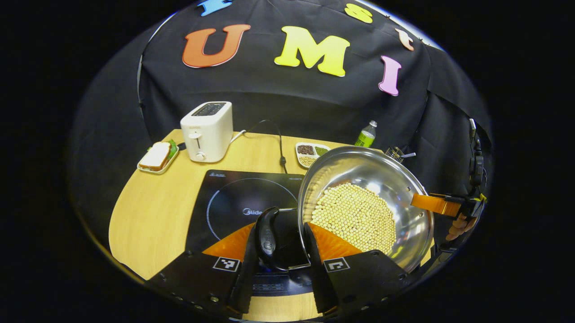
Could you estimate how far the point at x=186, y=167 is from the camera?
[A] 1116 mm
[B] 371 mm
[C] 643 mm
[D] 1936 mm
B
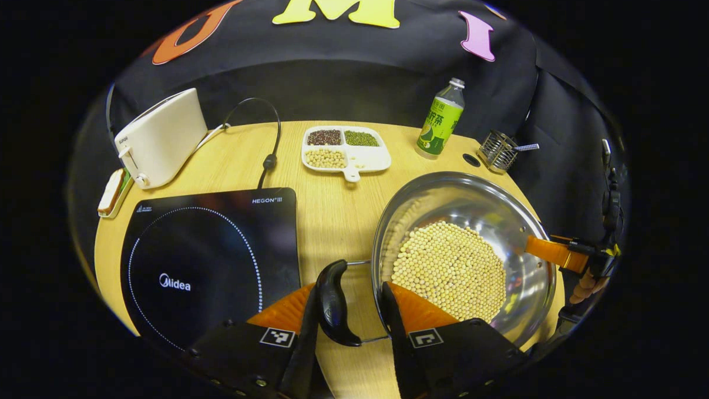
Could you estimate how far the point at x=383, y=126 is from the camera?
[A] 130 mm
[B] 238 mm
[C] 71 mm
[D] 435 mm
D
